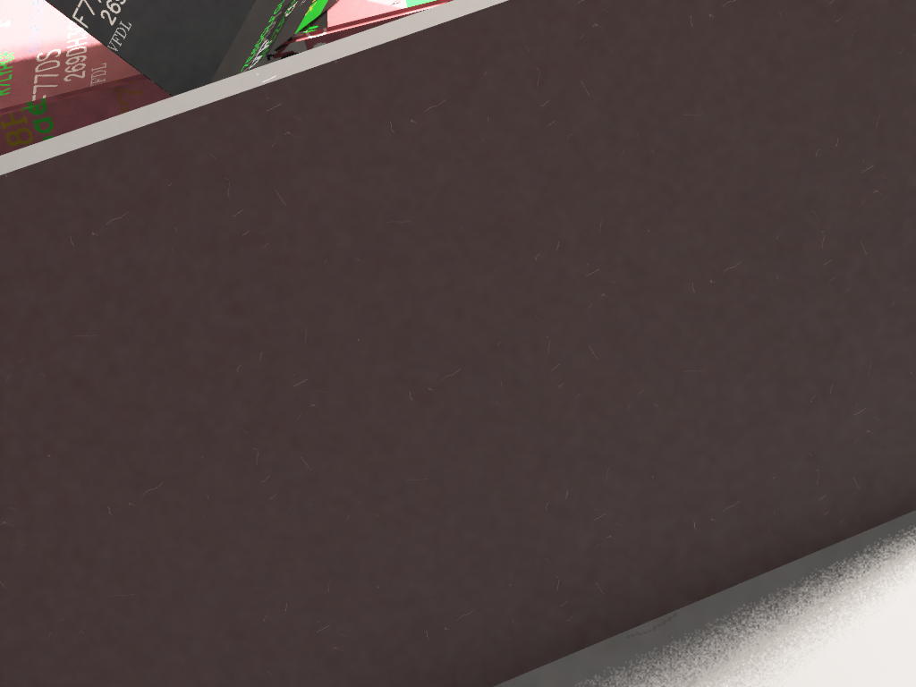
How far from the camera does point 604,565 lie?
0.774m

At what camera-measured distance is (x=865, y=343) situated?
0.776 metres

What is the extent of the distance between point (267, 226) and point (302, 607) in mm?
96

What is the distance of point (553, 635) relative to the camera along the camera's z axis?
2.554ft

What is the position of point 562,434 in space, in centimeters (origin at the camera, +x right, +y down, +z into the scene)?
(2.1, 1.8, 74.6)

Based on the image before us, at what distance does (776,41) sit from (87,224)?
5.72 inches

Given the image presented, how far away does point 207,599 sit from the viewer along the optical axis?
2.369 feet

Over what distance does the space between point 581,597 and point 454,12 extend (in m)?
0.157

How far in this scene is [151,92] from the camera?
30.86 inches

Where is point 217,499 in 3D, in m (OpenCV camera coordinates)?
(-0.046, 0.030, 0.708)

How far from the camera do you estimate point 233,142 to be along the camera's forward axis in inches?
26.03

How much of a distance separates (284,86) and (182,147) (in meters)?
0.021

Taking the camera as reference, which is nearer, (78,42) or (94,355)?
(94,355)

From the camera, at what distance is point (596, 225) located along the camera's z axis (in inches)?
28.25

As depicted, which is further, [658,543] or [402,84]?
[658,543]

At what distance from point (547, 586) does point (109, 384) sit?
0.130 metres

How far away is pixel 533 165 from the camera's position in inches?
27.58

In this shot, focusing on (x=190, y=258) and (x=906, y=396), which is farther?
(x=906, y=396)

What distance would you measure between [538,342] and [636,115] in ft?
0.169

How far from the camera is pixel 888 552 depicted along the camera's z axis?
0.805 metres

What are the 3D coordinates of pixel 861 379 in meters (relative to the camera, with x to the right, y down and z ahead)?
(0.086, 0.008, 0.782)
